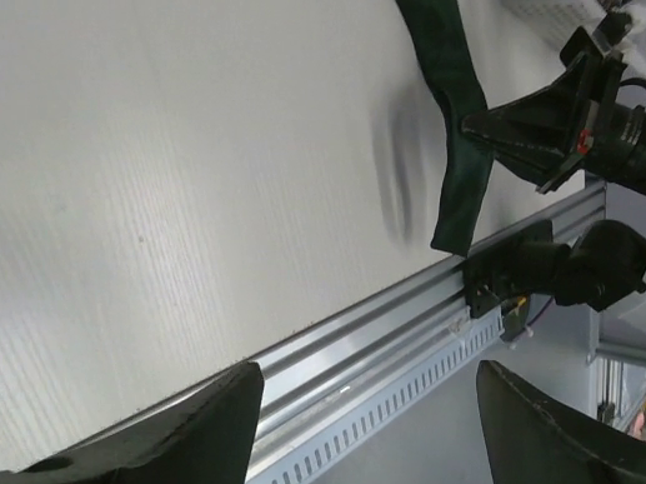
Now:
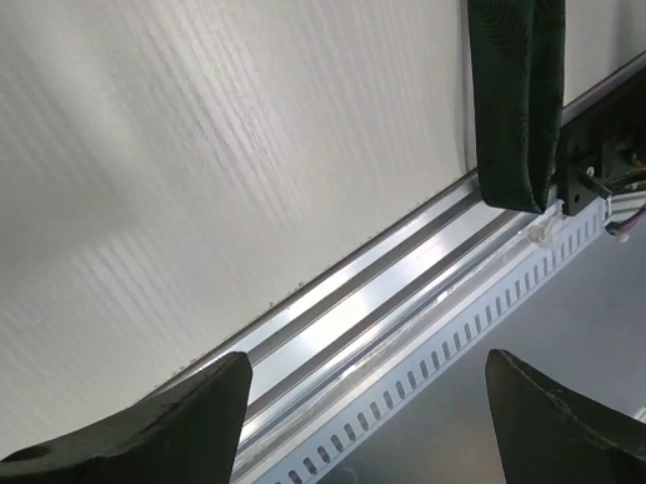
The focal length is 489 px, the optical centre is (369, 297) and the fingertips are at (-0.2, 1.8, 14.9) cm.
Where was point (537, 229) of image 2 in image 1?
[454, 323]
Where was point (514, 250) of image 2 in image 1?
[439, 335]
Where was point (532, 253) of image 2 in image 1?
[453, 340]
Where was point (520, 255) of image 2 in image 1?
[444, 340]
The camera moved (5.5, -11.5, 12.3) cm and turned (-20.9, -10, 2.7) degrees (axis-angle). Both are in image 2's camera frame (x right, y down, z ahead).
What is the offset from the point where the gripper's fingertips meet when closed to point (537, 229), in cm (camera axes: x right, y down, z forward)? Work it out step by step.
Match in image 1: (454, 323)
Lens distortion: small
Corrected for the turn = (454, 323) rotated by (20.9, 10, -2.7) degrees = (550, 129)
Disparity in y = 129 − 229 = -100 px
Pixels from centre = 129 − 297 = -168 px
Depth = (focal length × move down − pixels from centre × move ahead) ÷ disparity = (489 × (-11.5) − (-168) × 12.3) ÷ (-100) = (-5623.5 − (-2066.4)) ÷ (-100) = -3557.1 ÷ (-100) = 35.6 cm
Right of the camera = (x − centre x) × depth ÷ focal length = (537 − 369) × 35.6 ÷ 489 = 12.2 cm
Down from the camera = (y − centre y) × depth ÷ focal length = (229 − 297) × 35.6 ÷ 489 = -5.0 cm
Offset = (right, down, depth) − fingertips = (12.2, -5.0, 35.6) − (-0.2, 1.8, 14.9) = (12.4, -6.8, 20.7) cm
Would closing now pinch that exact spot? no
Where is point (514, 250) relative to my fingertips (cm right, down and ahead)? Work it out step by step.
Match in image 1: (439, 335)
Lens distortion: small
Corrected for the turn = (439, 335) rotated by (20.9, 10, -2.7) degrees = (533, 144)
Disparity in y = 144 − 250 = -106 px
Pixels from centre = 144 − 297 = -153 px
Depth = (focal length × move down − pixels from centre × move ahead) ÷ disparity = (489 × (-11.5) − (-153) × 12.3) ÷ (-106) = (-5623.5 − (-1881.9)) ÷ (-106) = -3741.6 ÷ (-106) = 35.3 cm
Right of the camera = (x − centre x) × depth ÷ focal length = (514 − 369) × 35.3 ÷ 489 = 10.5 cm
Down from the camera = (y − centre y) × depth ÷ focal length = (250 − 297) × 35.3 ÷ 489 = -3.4 cm
Offset = (right, down, depth) − fingertips = (10.5, -3.4, 35.3) − (-0.2, 1.8, 14.9) = (10.7, -5.2, 20.4) cm
Would closing now pinch that exact spot? no
